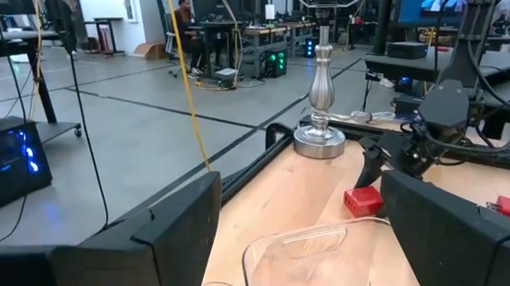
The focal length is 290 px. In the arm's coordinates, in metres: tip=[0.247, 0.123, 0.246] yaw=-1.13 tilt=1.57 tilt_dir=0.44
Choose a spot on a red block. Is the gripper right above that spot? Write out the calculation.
Red block: at (363, 199)
Going straight down, the gripper lands: below the image
Gap right in the image ≈ 0.138 m
Gap up in the image ≈ 0.319 m
Image right, in the arm's axes = (cos(yaw), sin(yaw)) = (cos(-1.13), sin(-1.13)) = (0.427, -0.904)
Image up, in the arm's axes = (-sin(yaw), cos(yaw)) = (0.904, 0.427)
Move = gap right × image right + gap up × image up = 0.138 × (0.427, -0.904) + 0.319 × (0.904, 0.427) = (0.347, 0.011) m
Goal = tip + move = (0.247, 0.123) + (0.347, 0.011) = (0.594, 0.134) m
Length of the move = √(0.347² + 0.011²) = 0.347 m
Lined up (within 0.02 m)? 0.347 ≥ 0.02, so no
